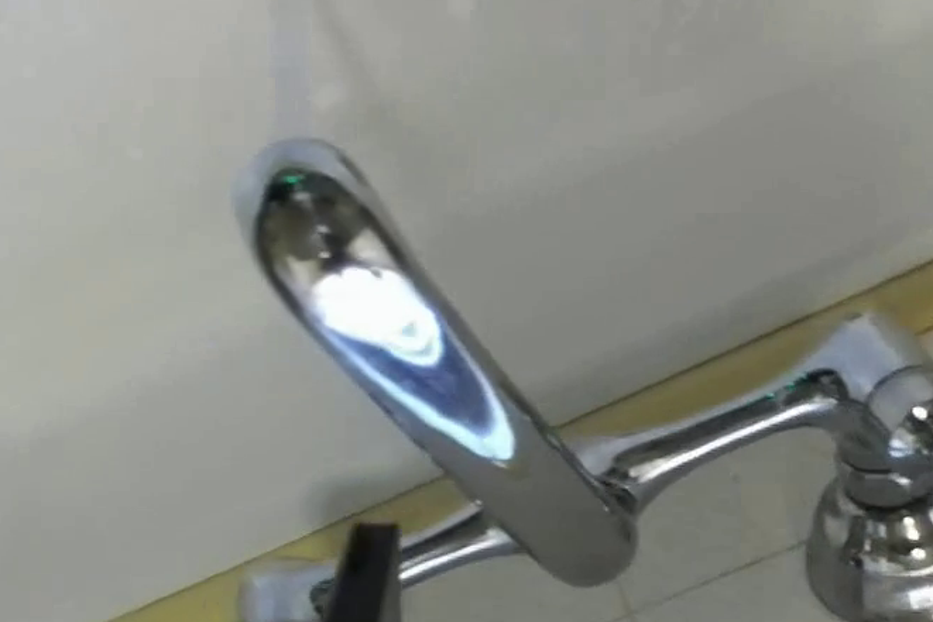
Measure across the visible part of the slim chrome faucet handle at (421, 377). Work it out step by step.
Real span ≈ 2.5 cm
Edges: (383, 408), (473, 337)
Apparent span = √((473 − 383)² + (408 − 337)²) = 115 px
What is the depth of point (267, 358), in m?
0.612
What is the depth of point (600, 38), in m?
0.560
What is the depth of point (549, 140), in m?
0.585
